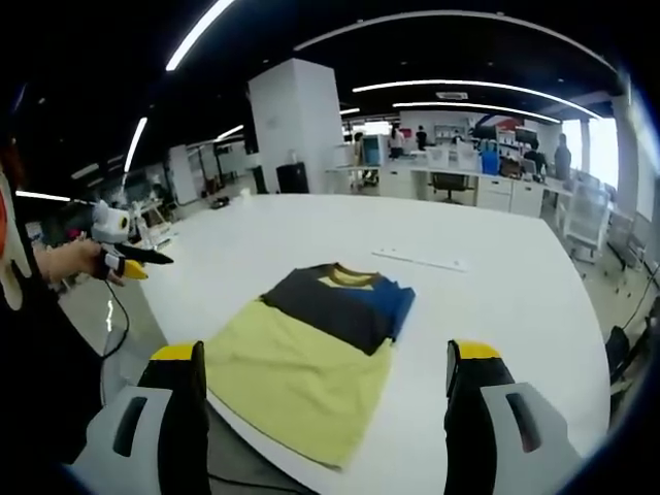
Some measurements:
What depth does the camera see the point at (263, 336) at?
15.9 inches
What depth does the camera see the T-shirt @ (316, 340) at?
15.1 inches
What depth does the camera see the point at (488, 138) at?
160.7 inches
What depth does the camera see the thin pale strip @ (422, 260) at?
22.8 inches
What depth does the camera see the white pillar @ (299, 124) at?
105.8 inches
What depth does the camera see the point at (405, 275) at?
20.8 inches
